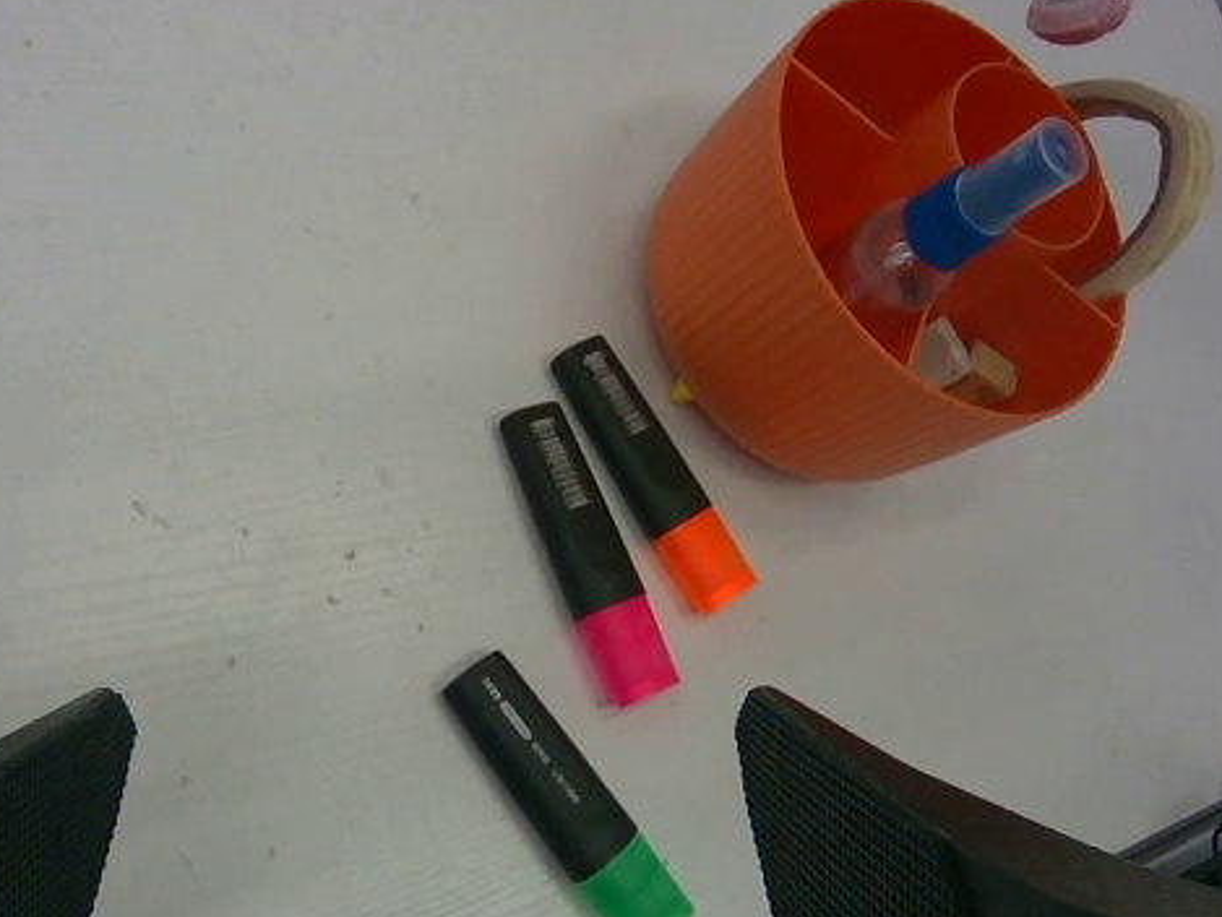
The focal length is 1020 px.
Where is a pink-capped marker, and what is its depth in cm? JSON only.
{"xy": [579, 537], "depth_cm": 33.4}
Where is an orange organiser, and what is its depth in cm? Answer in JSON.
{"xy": [892, 95], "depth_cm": 36.8}
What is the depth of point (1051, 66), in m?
0.523
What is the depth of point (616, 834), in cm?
31.4
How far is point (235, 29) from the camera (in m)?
0.342
